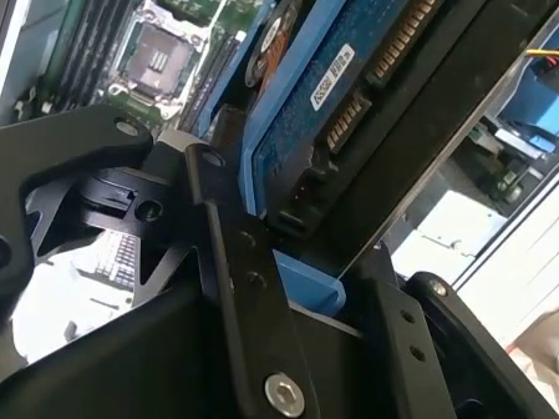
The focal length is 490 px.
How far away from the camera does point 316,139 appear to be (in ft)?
0.33

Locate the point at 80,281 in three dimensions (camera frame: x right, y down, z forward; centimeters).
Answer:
(-25.6, 9.2, 62.5)

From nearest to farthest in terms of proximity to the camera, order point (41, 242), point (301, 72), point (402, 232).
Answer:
point (41, 242) < point (301, 72) < point (402, 232)

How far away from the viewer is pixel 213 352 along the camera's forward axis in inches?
2.82

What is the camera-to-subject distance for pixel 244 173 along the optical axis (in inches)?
4.59

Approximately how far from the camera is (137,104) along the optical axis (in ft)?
1.58

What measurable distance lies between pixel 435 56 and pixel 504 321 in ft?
2.35

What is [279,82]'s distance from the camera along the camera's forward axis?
0.12 meters

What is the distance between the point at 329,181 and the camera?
0.326 feet

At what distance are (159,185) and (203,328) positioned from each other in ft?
0.12

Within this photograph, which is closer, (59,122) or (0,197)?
(0,197)

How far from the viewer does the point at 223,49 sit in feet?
1.50

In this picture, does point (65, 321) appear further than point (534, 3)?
Yes

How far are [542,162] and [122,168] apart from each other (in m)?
0.39

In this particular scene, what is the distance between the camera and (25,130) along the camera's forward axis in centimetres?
8.5

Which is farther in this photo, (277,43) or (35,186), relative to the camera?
(277,43)

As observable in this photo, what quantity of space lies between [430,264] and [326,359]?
1.186 feet

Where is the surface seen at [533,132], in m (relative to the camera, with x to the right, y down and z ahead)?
(0.194, -0.059, 0.380)

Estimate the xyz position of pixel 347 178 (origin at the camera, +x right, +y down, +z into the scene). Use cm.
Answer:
(1.4, -0.6, 9.8)

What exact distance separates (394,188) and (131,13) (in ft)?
1.34

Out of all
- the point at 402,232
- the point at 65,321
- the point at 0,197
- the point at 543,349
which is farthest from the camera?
the point at 543,349

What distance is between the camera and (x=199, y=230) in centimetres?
9.0

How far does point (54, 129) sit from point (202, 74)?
397 millimetres
